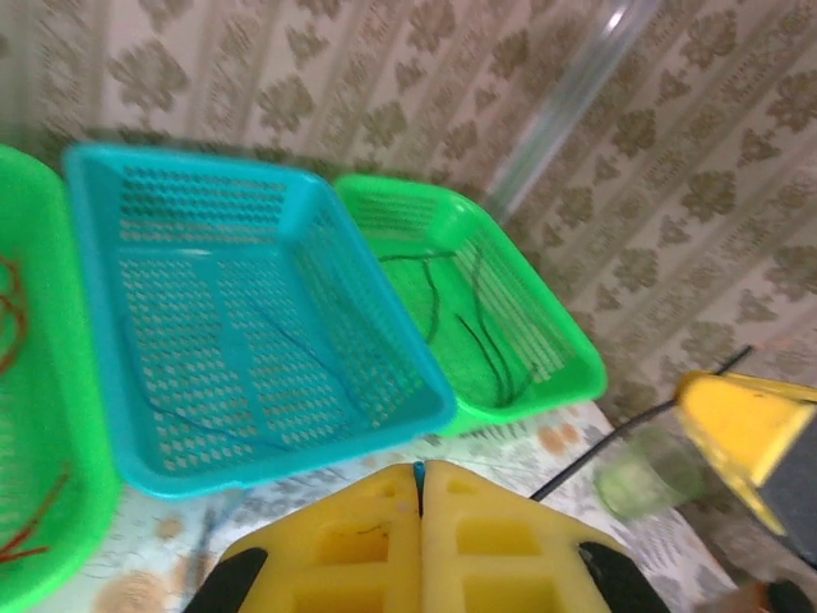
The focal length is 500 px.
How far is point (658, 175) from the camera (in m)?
0.69
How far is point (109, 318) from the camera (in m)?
0.34
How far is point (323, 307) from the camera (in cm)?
55.9
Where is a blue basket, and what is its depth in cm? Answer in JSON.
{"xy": [262, 354], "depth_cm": 50.4}
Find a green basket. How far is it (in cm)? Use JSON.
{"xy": [515, 356], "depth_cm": 68.2}
